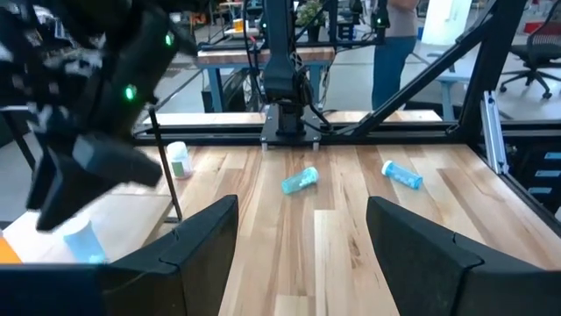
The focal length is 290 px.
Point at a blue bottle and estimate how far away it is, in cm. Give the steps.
Pixel: (302, 179)
Edges: (282, 189), (317, 172)
Span in pixels = √((317 - 282)² + (189 - 172)²) = 39 px
Physical span ≈ 6.6 cm
Distance = focal length · physical span / span in pixels = 290 · 6.6 / 39 = 49.1 cm
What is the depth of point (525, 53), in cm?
300.3
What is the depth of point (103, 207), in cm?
38.9
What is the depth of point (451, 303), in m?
0.063
